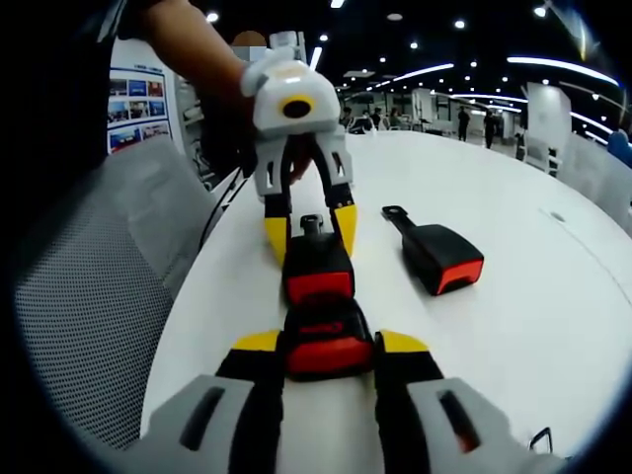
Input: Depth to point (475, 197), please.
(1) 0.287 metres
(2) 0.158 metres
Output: (1) 0.287 metres
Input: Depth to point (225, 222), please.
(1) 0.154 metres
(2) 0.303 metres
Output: (2) 0.303 metres
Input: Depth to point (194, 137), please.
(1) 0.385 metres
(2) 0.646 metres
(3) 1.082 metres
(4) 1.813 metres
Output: (4) 1.813 metres
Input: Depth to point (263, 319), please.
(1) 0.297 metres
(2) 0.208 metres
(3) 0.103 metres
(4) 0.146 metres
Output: (4) 0.146 metres
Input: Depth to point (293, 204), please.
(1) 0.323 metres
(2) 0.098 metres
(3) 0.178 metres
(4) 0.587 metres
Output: (1) 0.323 metres
